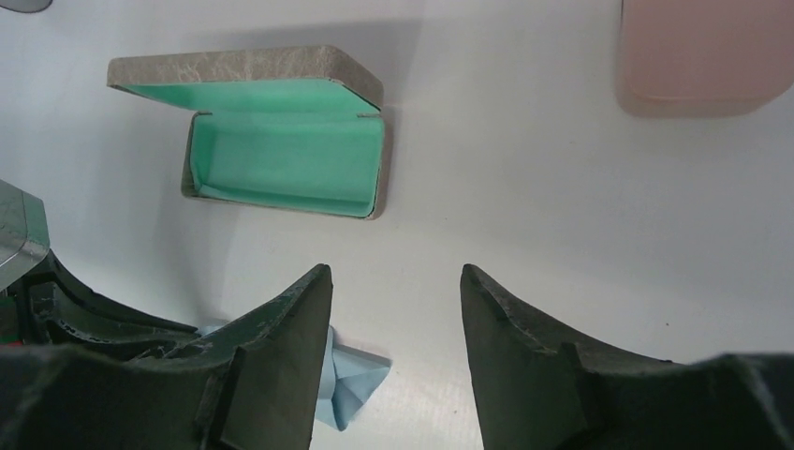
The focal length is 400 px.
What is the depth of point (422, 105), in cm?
25.8
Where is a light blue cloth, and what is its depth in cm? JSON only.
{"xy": [354, 369], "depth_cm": 26.4}
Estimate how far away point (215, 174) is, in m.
0.309
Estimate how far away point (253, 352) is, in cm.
7.2
